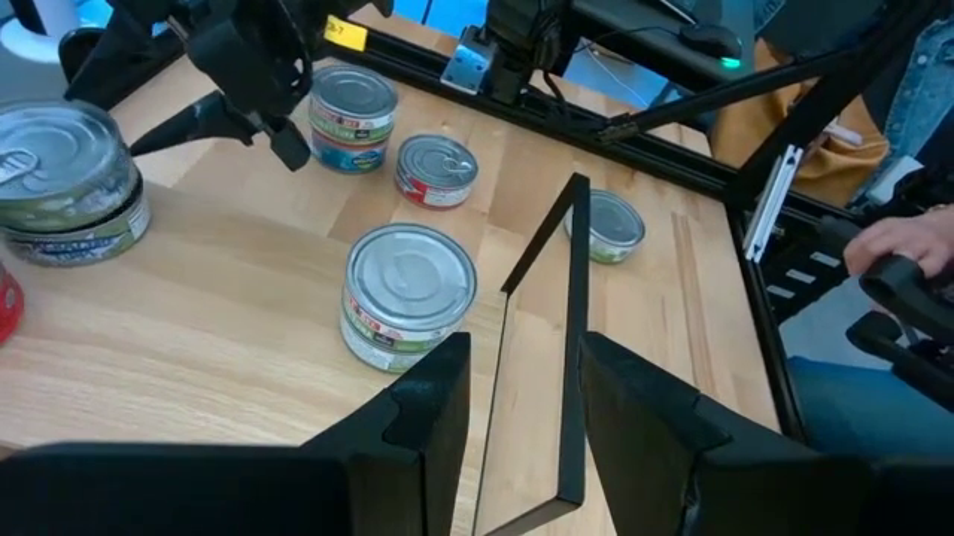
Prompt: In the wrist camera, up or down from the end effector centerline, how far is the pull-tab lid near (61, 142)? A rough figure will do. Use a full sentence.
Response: In the wrist camera image, the vertical offset of the pull-tab lid near (61, 142) from the gripper's pointing line is 30 mm up.

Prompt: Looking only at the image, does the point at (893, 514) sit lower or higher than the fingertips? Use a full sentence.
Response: The point at (893, 514) is lower in the image.

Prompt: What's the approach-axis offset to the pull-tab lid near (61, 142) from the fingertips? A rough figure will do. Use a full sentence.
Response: The approach depth from the fingertips to the pull-tab lid near (61, 142) is about 210 mm.

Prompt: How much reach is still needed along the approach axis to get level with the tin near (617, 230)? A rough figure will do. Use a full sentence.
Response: The approach depth from the fingertips to the tin near (617, 230) is about 418 mm.

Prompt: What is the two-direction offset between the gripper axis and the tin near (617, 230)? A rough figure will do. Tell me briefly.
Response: Go 139 mm to the right and 81 mm down.

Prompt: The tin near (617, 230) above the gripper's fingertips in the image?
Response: Yes.

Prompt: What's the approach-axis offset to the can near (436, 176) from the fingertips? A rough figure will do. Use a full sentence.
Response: Ignoring sideways offset, the can near (436, 176) is ahead of the fingertips along the gripper's axis by 407 mm.

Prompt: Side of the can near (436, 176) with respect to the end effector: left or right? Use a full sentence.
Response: With respect to the fingers, the can near (436, 176) is located on the left.

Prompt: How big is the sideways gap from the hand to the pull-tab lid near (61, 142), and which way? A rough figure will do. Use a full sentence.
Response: The sideways correction needed to align the end effector with the pull-tab lid near (61, 142) is 272 mm to the left.

